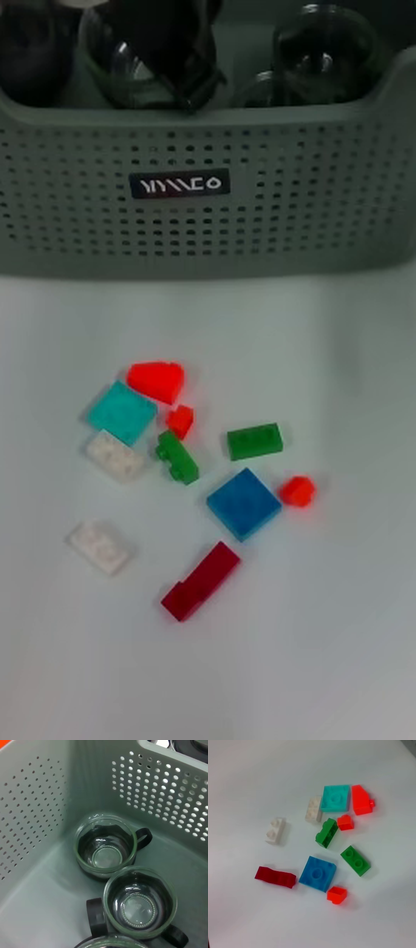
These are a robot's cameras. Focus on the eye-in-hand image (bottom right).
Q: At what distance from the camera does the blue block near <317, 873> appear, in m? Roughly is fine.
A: Around 0.30 meters.
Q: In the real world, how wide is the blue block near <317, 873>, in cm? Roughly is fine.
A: Something like 3 centimeters.
